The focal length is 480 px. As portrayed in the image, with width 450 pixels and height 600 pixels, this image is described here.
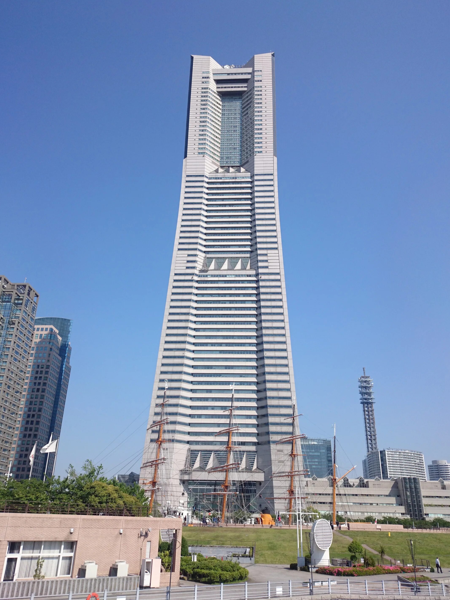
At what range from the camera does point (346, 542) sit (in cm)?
5652

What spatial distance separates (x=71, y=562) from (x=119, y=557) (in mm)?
3034

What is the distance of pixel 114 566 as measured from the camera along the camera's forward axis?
29451 mm

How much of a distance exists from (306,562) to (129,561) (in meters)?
17.5

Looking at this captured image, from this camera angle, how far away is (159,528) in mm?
32510

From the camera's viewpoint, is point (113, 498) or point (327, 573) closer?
point (327, 573)

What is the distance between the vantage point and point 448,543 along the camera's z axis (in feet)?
193

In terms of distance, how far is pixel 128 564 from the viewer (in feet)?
98.9

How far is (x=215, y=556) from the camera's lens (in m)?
43.6

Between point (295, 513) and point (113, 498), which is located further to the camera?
point (113, 498)

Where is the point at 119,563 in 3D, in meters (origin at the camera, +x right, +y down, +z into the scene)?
(-6.37, 15.95, 28.94)

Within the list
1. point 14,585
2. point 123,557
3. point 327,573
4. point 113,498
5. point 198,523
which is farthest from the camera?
point 198,523

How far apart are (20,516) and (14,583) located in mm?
3256

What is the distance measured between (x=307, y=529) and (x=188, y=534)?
19570mm

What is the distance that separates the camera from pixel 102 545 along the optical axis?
29565 millimetres

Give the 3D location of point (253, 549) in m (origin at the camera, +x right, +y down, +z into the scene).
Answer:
(2.80, 24.42, 46.70)

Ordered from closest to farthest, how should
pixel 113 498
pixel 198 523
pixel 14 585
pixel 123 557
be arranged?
pixel 14 585 < pixel 123 557 < pixel 113 498 < pixel 198 523

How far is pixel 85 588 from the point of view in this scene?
1054 inches

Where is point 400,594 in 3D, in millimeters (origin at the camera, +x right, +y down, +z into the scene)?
(10949, 18444, 29929)

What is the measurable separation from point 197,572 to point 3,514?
46.7 ft

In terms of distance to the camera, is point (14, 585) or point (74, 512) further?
point (74, 512)

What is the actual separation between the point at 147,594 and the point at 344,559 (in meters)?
22.1

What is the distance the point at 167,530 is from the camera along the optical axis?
3279 centimetres
